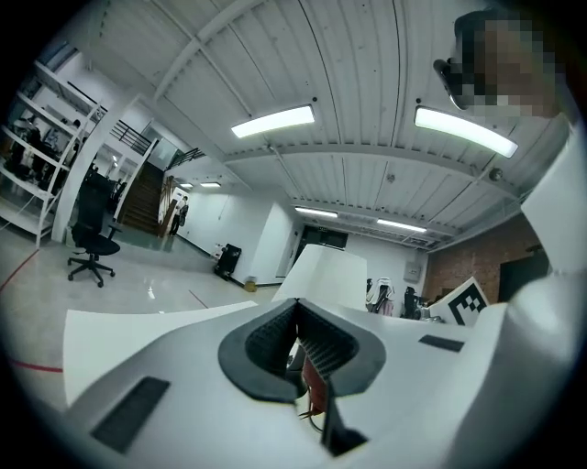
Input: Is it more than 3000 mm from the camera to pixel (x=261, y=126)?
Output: no
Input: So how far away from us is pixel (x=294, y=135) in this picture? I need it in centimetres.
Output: 183.7 cm
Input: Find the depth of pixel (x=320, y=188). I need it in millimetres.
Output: 2960 mm
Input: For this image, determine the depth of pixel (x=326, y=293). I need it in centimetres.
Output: 21.6 cm
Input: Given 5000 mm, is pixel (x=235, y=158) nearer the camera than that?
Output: yes
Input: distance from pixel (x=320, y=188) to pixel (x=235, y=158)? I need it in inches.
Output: 75.8 in
